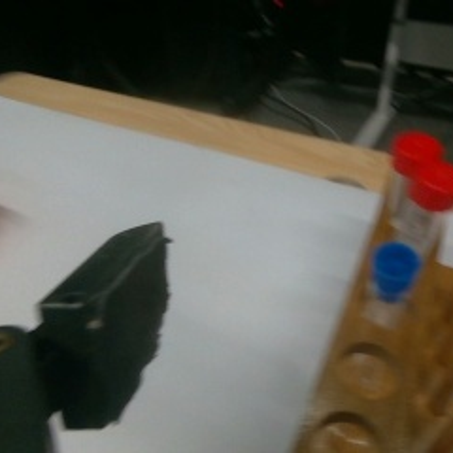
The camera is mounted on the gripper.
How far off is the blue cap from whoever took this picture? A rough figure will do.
The range from the camera to the blue cap is 14 centimeters.
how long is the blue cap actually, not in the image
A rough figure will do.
The maximum extent of the blue cap is roughly 2 centimeters.
